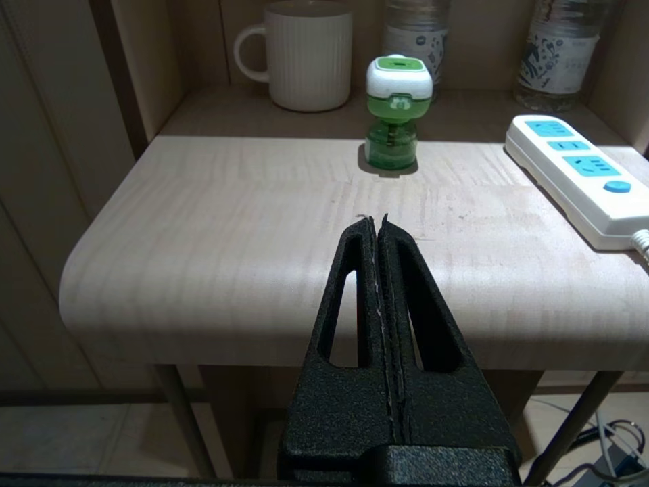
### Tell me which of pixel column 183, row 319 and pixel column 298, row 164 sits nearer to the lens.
pixel column 183, row 319

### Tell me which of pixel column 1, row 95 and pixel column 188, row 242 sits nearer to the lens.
pixel column 188, row 242

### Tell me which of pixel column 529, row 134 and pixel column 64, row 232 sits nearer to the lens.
pixel column 529, row 134

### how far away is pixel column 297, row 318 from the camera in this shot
about 28.7cm

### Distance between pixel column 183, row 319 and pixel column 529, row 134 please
about 31.8cm

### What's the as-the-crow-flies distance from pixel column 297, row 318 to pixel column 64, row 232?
about 51.2cm

